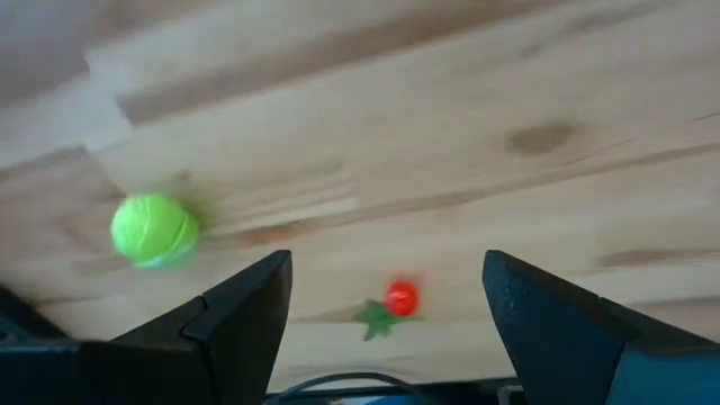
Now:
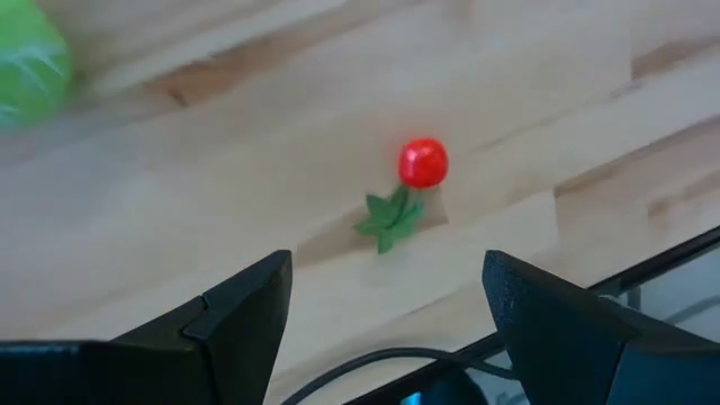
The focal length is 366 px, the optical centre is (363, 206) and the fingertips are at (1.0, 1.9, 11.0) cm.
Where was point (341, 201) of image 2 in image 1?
[347, 299]
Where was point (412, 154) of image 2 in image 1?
[392, 295]
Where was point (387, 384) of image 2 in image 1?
[364, 387]
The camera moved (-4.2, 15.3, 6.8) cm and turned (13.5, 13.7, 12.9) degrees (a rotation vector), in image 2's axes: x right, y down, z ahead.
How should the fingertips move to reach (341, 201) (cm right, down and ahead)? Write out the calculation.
Match in image 1: (347, 299)
Lens distortion: small
With the camera's turn undone = (347, 299) rotated by (-13.5, -13.7, -12.9) degrees = (286, 416)
Disparity in y = 416 − 201 = 215 px
Pixels from centre = 416 − 206 = 210 px
Depth = (focal length × move down − pixels from centre × move ahead) ÷ disparity = (366 × 15.3 − 210 × 6.8) ÷ 215 = (5599.8 − 1428) ÷ 215 = 4171.8 ÷ 215 = 19.4 cm
Right of the camera = (x − centre x) × depth ÷ focal length = (341 − 363) × 19.4 ÷ 366 = -1.2 cm
Down from the camera = (y − centre y) × depth ÷ focal length = (201 − 206) × 19.4 ÷ 366 = -0.3 cm
From the fingertips = (right, down, depth) − fingertips = (-1.2, -0.3, 19.4) − (1.0, 1.9, 11.0) = (-2.2, -2.2, 8.4) cm
If I closed now, would that point be between the fingertips? no
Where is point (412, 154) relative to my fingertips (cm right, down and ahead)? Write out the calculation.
Match in image 1: (392, 295)
Lens distortion: small
With the camera's turn undone = (392, 295) rotated by (-13.5, -13.7, -12.9) degrees = (334, 394)
Disparity in y = 394 − 154 = 240 px
Pixels from centre = 394 − 206 = 188 px
Depth = (focal length × move down − pixels from centre × move ahead) ÷ disparity = (366 × 15.3 − 188 × 6.8) ÷ 240 = (5599.8 − 1278.4) ÷ 240 = 4321.4 ÷ 240 = 18.0 cm
Right of the camera = (x − centre x) × depth ÷ focal length = (412 − 363) × 18.0 ÷ 366 = 2.4 cm
Down from the camera = (y − centre y) × depth ÷ focal length = (154 − 206) × 18.0 ÷ 366 = -2.6 cm
From the fingertips = (right, down, depth) − fingertips = (2.4, -2.6, 18.0) − (1.0, 1.9, 11.0) = (1.4, -4.5, 7.0) cm
If I closed now, would that point be between the fingertips? no
